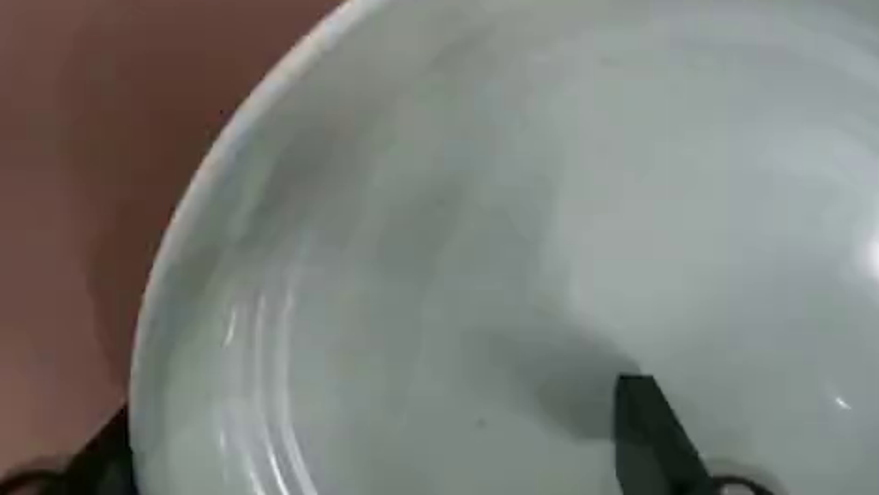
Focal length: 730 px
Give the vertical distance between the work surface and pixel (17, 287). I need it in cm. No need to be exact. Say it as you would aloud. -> Zero centimetres
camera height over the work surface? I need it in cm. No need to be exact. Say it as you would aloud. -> Thirteen centimetres
